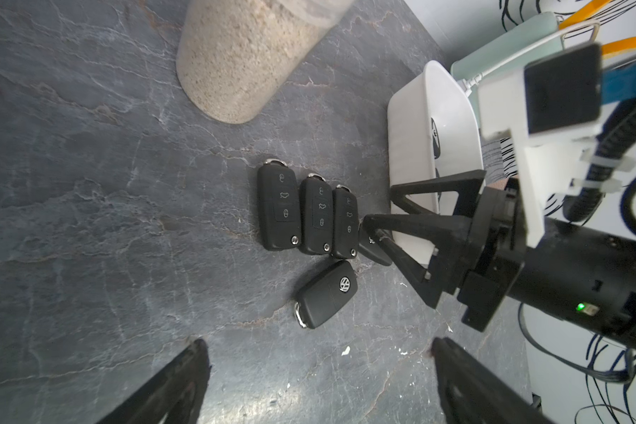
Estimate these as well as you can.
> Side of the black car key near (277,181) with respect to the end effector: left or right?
Left
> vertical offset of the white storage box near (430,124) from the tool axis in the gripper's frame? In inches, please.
2.1 inches up
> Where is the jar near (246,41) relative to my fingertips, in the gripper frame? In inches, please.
1.4 inches left, 4.2 inches up and 3.0 inches forward
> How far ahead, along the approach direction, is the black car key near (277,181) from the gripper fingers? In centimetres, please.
Approximately 11.4 centimetres
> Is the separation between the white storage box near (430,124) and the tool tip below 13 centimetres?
No
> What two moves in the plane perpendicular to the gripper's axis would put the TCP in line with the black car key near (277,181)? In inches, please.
1.3 inches left and 1.0 inches up
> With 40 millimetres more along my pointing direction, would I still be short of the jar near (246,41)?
Yes
